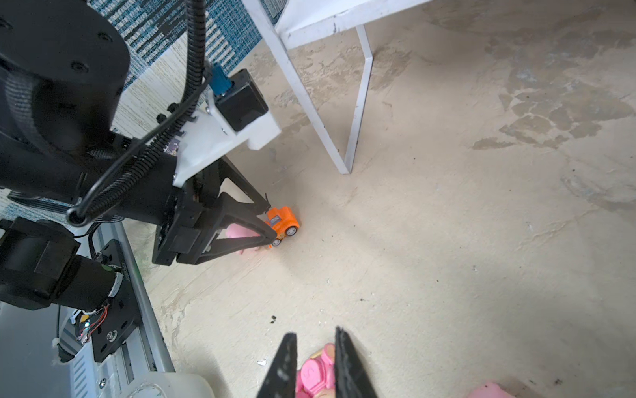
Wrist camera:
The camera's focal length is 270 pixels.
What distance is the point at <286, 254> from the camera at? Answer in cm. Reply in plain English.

Somewhere near 30.3 cm.

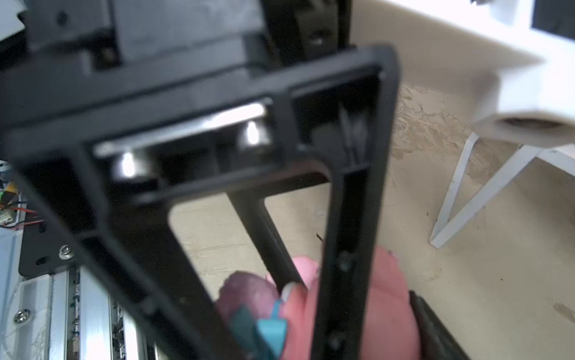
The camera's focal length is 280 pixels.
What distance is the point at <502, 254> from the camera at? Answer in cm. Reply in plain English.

Somewhere near 31.7 cm.

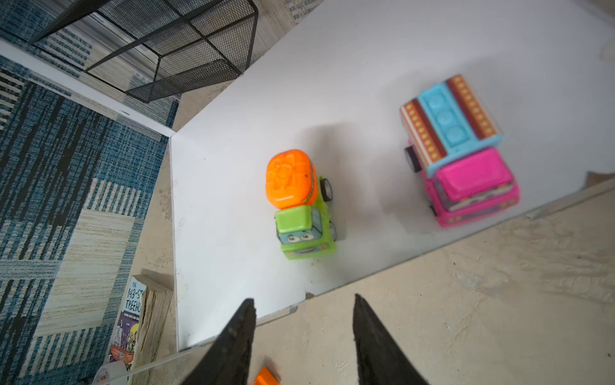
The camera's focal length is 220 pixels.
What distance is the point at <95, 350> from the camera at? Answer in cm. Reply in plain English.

Somewhere near 52.8 cm.

